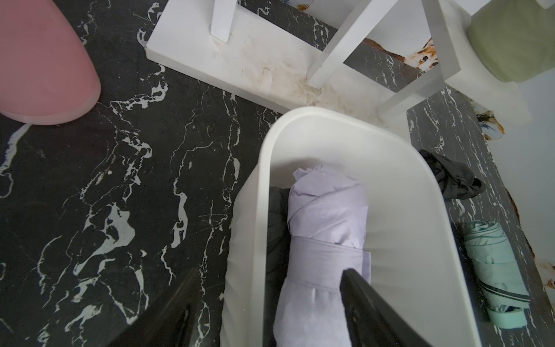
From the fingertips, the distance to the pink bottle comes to 21.2 cm.
